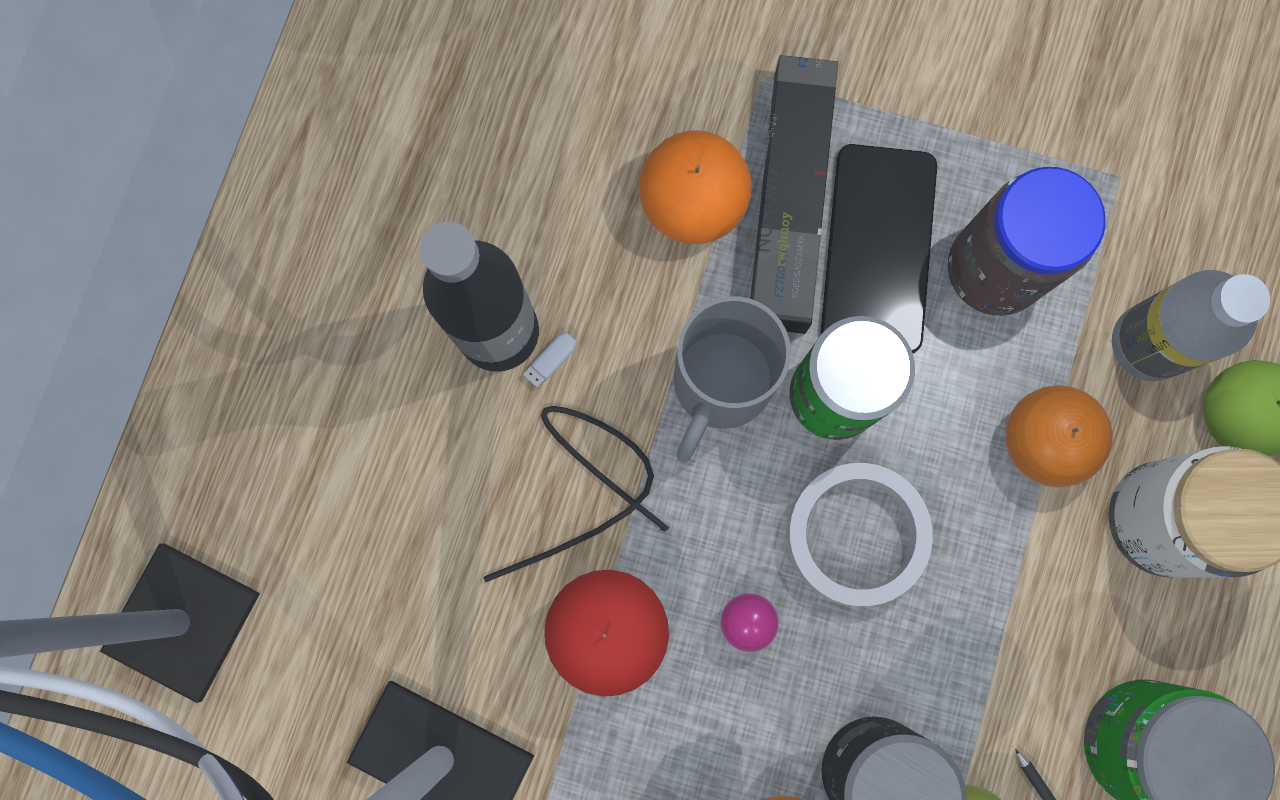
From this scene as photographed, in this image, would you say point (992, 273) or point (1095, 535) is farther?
point (1095, 535)

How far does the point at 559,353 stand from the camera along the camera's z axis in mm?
902

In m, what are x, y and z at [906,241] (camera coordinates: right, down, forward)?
(0.193, -0.115, 0.912)

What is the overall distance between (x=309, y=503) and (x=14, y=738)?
0.40m

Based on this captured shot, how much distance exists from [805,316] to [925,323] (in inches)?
3.89

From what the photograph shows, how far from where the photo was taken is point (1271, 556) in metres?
0.77

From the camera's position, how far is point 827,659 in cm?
87.9

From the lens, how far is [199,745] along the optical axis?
0.61 metres

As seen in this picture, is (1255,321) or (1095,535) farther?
(1095,535)

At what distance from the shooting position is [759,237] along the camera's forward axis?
2.909ft

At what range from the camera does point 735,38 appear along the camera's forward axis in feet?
3.10

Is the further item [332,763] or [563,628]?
[332,763]

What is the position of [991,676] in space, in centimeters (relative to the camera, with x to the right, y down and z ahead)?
(24.4, 19.2, 87.7)

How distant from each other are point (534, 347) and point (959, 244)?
12.15 inches

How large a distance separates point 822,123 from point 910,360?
0.21 metres

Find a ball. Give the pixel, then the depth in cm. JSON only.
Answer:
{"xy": [749, 622], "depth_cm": 84.4}

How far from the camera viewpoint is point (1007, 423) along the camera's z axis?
87.2 centimetres

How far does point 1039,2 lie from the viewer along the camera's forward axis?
3.107 ft
